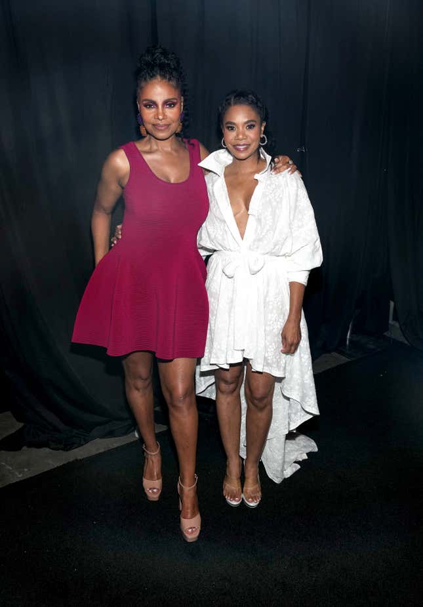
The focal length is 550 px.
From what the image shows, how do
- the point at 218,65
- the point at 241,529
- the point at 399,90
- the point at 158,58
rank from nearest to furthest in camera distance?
the point at 158,58, the point at 241,529, the point at 218,65, the point at 399,90

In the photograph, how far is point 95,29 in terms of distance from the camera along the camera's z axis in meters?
2.34

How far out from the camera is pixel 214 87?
273cm

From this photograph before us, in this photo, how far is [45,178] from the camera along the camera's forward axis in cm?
244

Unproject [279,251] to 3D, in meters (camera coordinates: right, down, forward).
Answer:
(0.25, -0.20, 2.04)

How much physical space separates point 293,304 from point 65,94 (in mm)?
1338

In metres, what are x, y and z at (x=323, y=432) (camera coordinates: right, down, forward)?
(0.58, 0.67, 2.85)

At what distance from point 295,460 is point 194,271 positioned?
1138 mm

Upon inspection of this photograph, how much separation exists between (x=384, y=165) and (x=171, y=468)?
8.01 ft

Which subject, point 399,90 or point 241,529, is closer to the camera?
point 241,529

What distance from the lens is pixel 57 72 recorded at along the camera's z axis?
2326 mm

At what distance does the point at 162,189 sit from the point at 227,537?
53.9 inches

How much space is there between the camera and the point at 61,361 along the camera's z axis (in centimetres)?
269

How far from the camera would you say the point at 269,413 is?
88.2 inches

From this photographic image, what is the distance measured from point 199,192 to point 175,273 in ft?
1.02

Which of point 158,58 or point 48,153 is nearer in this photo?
point 158,58

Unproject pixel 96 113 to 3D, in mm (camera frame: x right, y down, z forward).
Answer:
(-512, -849, 2445)

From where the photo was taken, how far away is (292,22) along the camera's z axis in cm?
295

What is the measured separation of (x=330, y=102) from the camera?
3.29 meters

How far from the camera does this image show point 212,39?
2.66m

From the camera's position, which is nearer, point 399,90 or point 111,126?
point 111,126

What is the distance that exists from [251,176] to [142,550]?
58.4 inches

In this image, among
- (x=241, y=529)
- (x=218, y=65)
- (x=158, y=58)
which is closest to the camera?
(x=158, y=58)
